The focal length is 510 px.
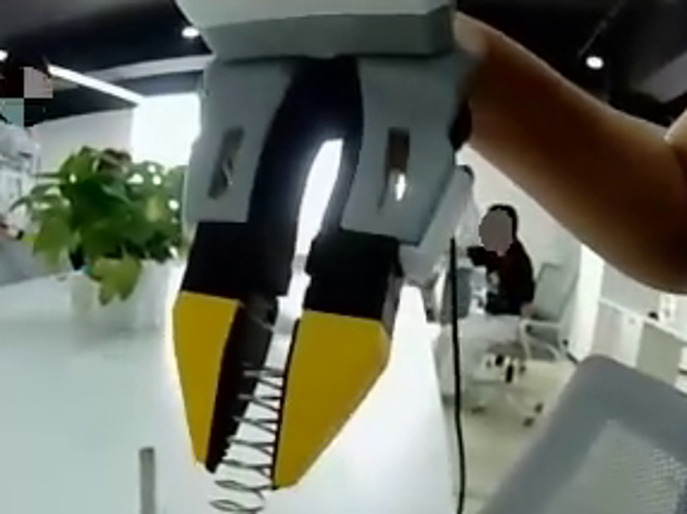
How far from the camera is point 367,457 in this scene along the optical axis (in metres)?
0.44

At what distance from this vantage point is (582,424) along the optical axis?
11.82 inches

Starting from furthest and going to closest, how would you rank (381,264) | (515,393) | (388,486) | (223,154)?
1. (515,393)
2. (388,486)
3. (223,154)
4. (381,264)

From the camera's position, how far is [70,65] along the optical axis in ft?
16.31

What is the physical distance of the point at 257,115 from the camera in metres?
0.15

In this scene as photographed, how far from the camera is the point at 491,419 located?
2.92 meters

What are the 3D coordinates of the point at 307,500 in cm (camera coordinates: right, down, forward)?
(-2.3, 18.4, 35.3)

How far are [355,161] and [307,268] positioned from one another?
0.111 ft

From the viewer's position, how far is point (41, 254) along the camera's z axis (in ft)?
2.71

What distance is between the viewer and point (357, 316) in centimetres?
12.5

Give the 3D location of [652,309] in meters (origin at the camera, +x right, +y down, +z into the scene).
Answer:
(2.443, 0.215, 3.447)

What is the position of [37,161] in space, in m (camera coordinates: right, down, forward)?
(-1.068, -0.413, 1.594)

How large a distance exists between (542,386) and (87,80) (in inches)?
224.28

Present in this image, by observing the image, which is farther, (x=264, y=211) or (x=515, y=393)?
(x=515, y=393)

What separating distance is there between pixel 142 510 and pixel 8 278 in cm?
141.6

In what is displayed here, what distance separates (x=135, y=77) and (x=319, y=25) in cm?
623.7

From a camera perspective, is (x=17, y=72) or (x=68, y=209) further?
(x=17, y=72)

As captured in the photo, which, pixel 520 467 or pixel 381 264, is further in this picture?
pixel 520 467

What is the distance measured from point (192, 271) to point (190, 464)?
1.012ft

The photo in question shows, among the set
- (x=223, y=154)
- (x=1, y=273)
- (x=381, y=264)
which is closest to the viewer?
(x=381, y=264)

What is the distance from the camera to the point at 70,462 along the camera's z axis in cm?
35.0

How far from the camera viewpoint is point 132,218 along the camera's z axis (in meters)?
0.77

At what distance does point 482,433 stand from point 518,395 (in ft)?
2.92
